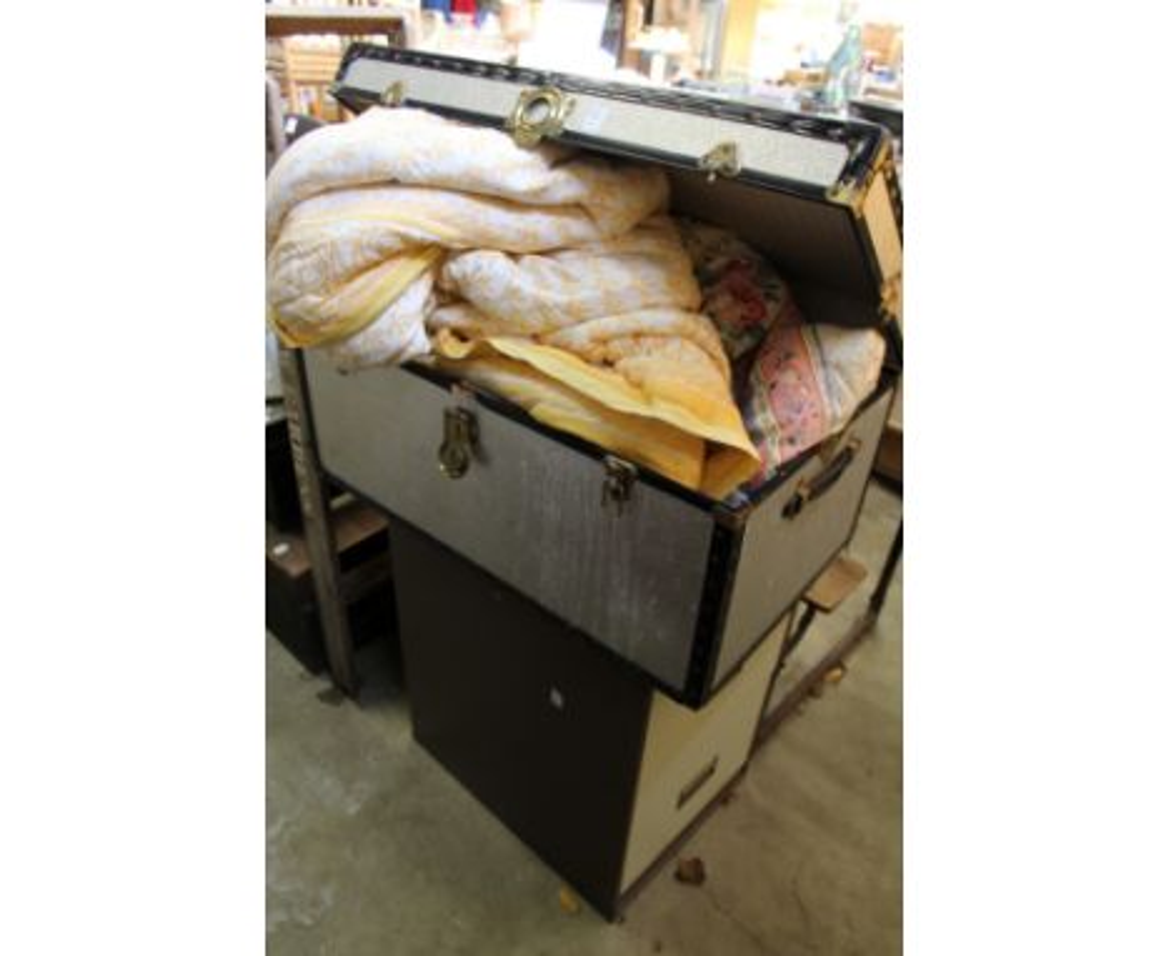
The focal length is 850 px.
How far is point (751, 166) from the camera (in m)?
0.903
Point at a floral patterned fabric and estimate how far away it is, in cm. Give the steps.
Location: (779, 351)
Opposite edges: (691, 221), (831, 434)
Size in the image = √((831 − 691)² + (434 − 221)²) = 255 px
True size ≈ 34.4 cm
Distance from the camera = focal length × true size / size in the image = 850 × 34.4 / 255 = 114.7 cm
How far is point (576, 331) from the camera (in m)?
1.063
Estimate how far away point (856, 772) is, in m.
1.866
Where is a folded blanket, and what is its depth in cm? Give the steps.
Location: (506, 281)
Opposite edges: (276, 166), (751, 441)
Size in the image = √((751 − 276)² + (441 − 166)²) = 549 px
True size ≈ 66.9 cm
Distance from the camera = focal length × true size / size in the image = 850 × 66.9 / 549 = 103.6 cm
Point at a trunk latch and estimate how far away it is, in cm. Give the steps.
Location: (456, 441)
Opposite edges: (454, 476), (461, 409)
Size in the image = √((461 − 454)² + (476 − 409)²) = 67 px
True size ≈ 9.3 cm
Distance from the camera = focal length × true size / size in the image = 850 × 9.3 / 67 = 118.0 cm
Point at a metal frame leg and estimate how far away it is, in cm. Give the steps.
Location: (319, 524)
Opposite edges: (286, 349), (351, 696)
Size in the image = √((351 − 286)² + (696 − 349)²) = 353 px
True size ≈ 68.4 cm
Distance from the camera = focal length × true size / size in the image = 850 × 68.4 / 353 = 164.7 cm
